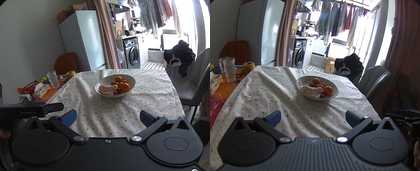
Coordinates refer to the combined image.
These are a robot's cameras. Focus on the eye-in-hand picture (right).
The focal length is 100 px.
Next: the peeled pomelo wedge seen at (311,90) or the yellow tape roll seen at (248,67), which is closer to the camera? peeled pomelo wedge
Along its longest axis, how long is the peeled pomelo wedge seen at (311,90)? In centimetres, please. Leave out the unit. 9.2
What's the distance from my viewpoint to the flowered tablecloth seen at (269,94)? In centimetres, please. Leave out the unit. 38.8
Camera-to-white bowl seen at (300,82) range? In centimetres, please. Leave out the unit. 48.2
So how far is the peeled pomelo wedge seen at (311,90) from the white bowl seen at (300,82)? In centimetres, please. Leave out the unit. 8.5
